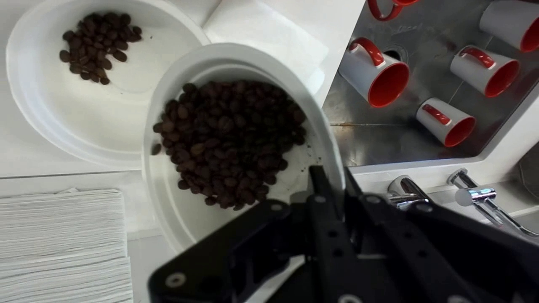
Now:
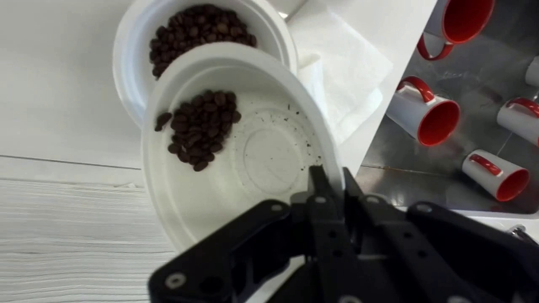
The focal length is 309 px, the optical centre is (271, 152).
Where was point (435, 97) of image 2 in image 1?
[385, 58]
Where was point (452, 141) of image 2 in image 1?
[408, 91]
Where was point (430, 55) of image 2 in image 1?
[382, 15]
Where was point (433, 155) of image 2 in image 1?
[388, 107]
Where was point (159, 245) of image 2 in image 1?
[107, 253]
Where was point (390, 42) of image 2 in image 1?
[328, 20]
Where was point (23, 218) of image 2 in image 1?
out of view
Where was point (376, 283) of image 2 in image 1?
on the gripper
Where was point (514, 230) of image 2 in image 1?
[457, 175]
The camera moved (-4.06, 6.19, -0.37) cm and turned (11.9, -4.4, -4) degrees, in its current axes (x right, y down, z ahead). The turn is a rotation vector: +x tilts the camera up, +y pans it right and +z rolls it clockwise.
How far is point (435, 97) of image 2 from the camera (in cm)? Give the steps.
In image 1: (385, 58)
Lens distortion: small
Corrected for the turn = (385, 58) rotated by (-11.9, 4.4, 4) degrees = (412, 132)
Disparity in y = 132 - 97 = 35 px
Pixels from centre = 132 - 152 = -20 px
Depth = (focal length * move down - pixels from centre * move ahead) / disparity = (309 * 6.19 - (-20) * (-0.37)) / 35 = (1912.71 - 7.4) / 35 = 1905.31 / 35 = 54.4 cm
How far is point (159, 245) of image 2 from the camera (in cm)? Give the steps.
In image 1: (107, 253)
Lens distortion: small
Corrected for the turn = (107, 253) rotated by (-11.9, 4.4, 4) degrees = (114, 312)
Disparity in y = 312 - 245 = 67 px
Pixels from centre = 312 - 152 = 160 px
Depth = (focal length * move down - pixels from centre * move ahead) / disparity = (309 * 6.19 - 160 * (-0.37)) / 67 = (1912.71 - (-59.2)) / 67 = 1971.91 / 67 = 29.4 cm
